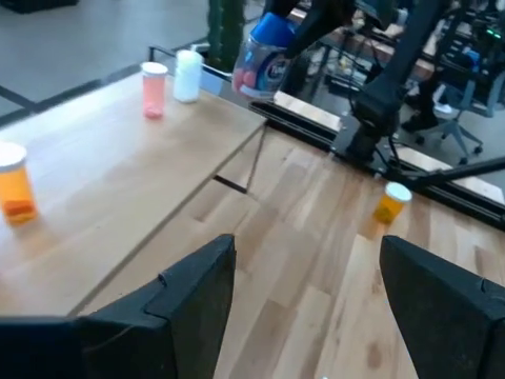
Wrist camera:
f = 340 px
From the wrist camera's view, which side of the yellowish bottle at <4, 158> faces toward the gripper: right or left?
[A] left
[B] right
B
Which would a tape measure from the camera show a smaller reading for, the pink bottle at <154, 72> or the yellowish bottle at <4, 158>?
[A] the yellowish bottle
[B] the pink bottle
A
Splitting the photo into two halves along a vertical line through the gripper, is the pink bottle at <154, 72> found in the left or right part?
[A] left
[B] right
A
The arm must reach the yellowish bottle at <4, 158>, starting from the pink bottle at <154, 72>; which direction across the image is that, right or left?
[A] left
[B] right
A
